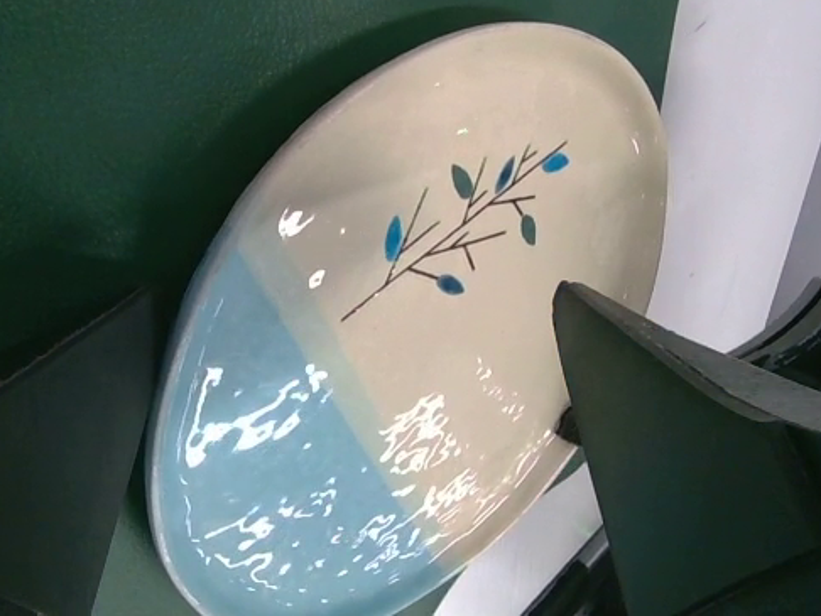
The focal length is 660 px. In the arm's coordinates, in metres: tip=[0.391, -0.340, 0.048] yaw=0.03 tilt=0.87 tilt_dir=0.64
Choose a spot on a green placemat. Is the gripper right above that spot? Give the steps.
Green placemat: pixel (58, 85)
Spot straight below the gripper: (291, 280)
Offset right in the picture ~ -0.040 m
Offset up in the picture ~ 0.051 m
Picture right, in the arm's axes = (cos(yaw), sin(yaw)) = (cos(0.03), sin(0.03)) = (1.000, 0.030)
Picture up, in the arm's axes = (-sin(yaw), cos(yaw)) = (-0.030, 1.000)
Move = offset right * picture right + offset up * picture up = -0.040 * (1.000, 0.030) + 0.051 * (-0.030, 1.000) = (-0.042, 0.050) m
Target = tip + move = (0.391, -0.340) + (-0.042, 0.050) = (0.349, -0.290) m
Distance to move = sqrt((-0.042)**2 + 0.050**2) = 0.065 m
Lined up (within 0.02 m)? 0.065 >= 0.02, so no
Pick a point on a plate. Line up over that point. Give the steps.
Plate: pixel (362, 404)
Spot straight below the gripper: (291, 280)
Offset right in the picture ~ 0.023 m
Offset up in the picture ~ -0.052 m
Picture right, in the arm's axes = (cos(yaw), sin(yaw)) = (cos(0.03), sin(0.03)) = (1.000, 0.030)
Picture up, in the arm's axes = (-sin(yaw), cos(yaw)) = (-0.030, 1.000)
Move = offset right * picture right + offset up * picture up = 0.023 * (1.000, 0.030) + (-0.052) * (-0.030, 1.000) = (0.025, -0.051) m
Target = tip + move = (0.391, -0.340) + (0.025, -0.051) = (0.416, -0.391) m
Distance to move = sqrt(0.025**2 + (-0.051)**2) = 0.057 m
Lined up already (within 0.02 m)? 0.057 >= 0.02, so no
